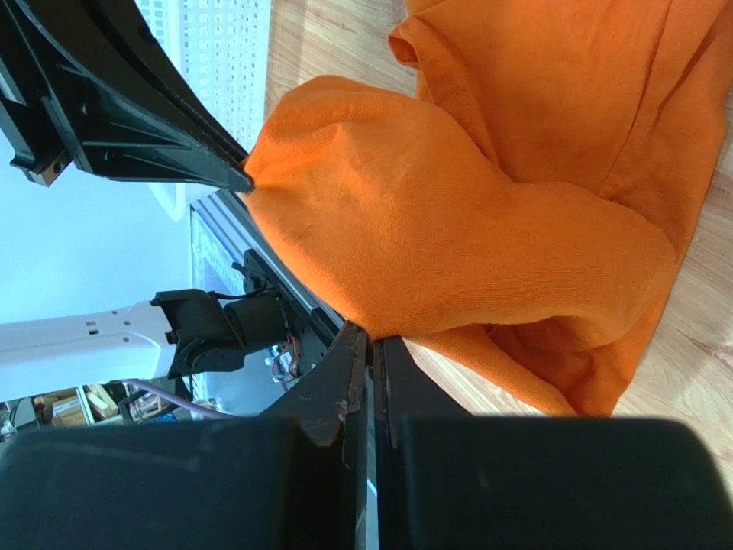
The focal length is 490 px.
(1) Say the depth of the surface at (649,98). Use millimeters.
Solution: 215 mm.
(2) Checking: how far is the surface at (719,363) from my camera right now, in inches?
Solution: I'd estimate 9 in.
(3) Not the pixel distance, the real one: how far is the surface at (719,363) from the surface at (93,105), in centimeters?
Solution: It's about 31 cm.
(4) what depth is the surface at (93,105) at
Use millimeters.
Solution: Around 227 mm.
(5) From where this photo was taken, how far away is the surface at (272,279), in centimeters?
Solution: Its depth is about 59 cm.
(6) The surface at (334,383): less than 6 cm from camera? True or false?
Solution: False.
